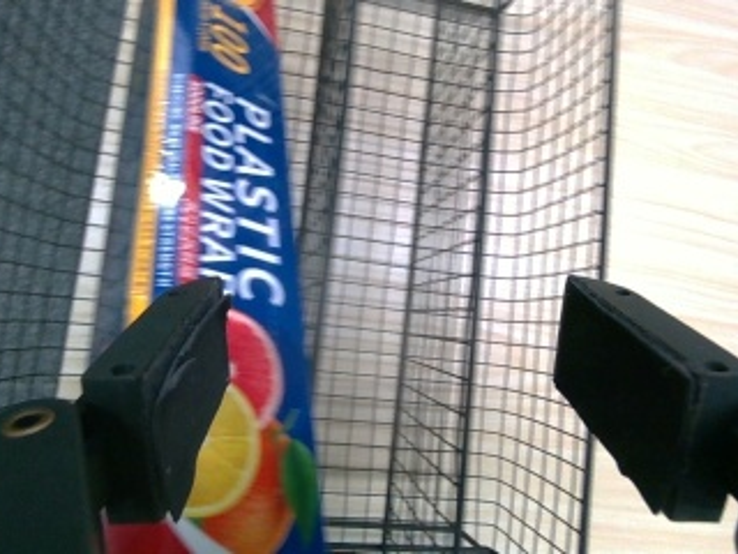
how about the spot at [607, 506], is it farther than 7 inches from the camera
Return a boolean.
Answer: True
From the camera, how far is the spot at [356, 370]?
Answer: Approximately 12.5 inches.
What is the distance between the camera and the spot at [577, 35]?
Answer: Approximately 14.3 inches.
Of the spot at [533, 241] and the spot at [47, 296], which one is farther from the camera?
Answer: The spot at [533, 241].
Please determine how far apart the spot at [356, 370] and the spot at [533, 241] are.
Answer: Approximately 6.0 inches.
Estimate how far from the lens the spot at [543, 370] is.
Answer: Approximately 13.6 inches.
Can you tell how far the spot at [734, 310] is from the camera?
Answer: Approximately 15.2 inches.
What is the true 3D distance from the spot at [734, 310] to the spot at [577, 35]?
Answer: Approximately 9.2 inches.
